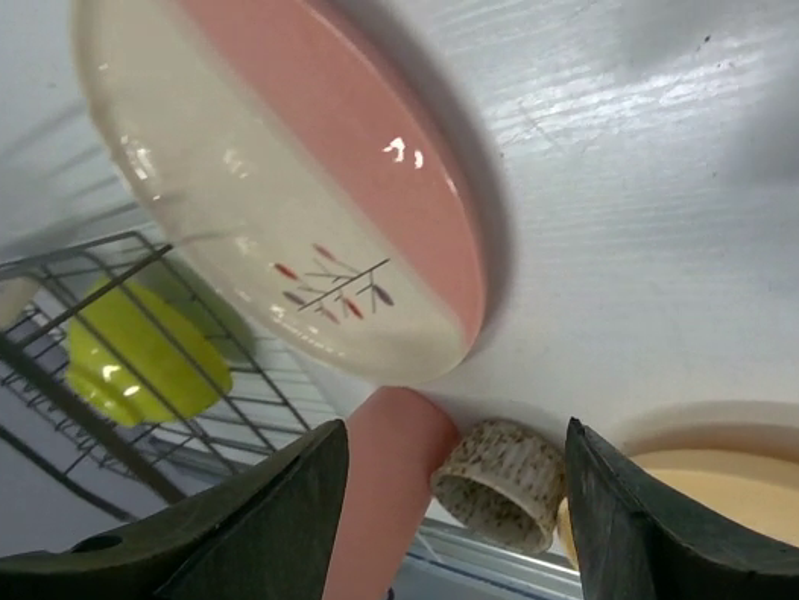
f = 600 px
To center on the yellow-green bowl at (104,372), the arm must translate left.
The lateral move that lines the hand up with the pink cup at (400,436) is 36mm to the left.
To center on the tiny speckled grey-brown cup at (498,482), the arm must translate right.
The forward distance from the fingertips along the gripper's pointing direction to the pink cup at (400,436) is 96mm.
